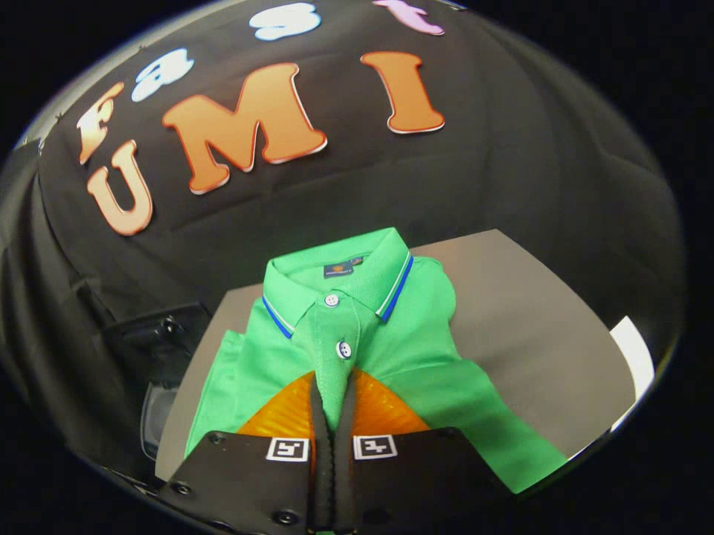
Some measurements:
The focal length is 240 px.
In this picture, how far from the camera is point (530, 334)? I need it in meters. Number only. 0.164
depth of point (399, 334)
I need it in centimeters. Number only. 16.7
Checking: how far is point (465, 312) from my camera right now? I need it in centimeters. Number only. 20.9
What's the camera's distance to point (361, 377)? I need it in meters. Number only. 0.125
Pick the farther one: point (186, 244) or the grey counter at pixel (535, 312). point (186, 244)
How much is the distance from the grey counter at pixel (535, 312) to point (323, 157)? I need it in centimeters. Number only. 58.9
